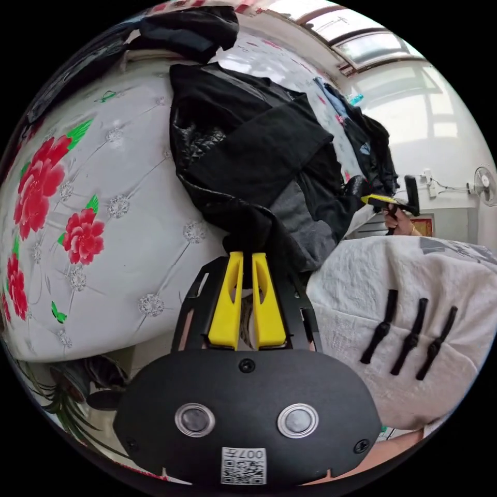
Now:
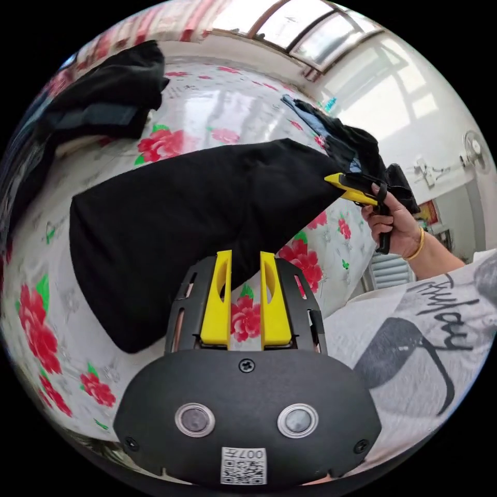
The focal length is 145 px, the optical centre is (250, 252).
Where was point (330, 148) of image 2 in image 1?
[347, 127]
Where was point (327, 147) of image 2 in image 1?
[345, 125]
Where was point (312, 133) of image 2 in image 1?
[334, 111]
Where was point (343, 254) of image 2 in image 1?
hidden
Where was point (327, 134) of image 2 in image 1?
[347, 117]
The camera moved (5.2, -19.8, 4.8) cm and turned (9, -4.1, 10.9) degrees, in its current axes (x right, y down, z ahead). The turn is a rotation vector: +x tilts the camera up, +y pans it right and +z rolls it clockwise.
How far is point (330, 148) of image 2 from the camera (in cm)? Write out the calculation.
Same point in image 1: (347, 127)
Lens distortion: too large to triangulate
Depth: about 56.5 cm
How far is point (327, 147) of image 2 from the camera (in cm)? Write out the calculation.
Same point in image 1: (345, 125)
Lens distortion: too large to triangulate
Depth: about 56.1 cm
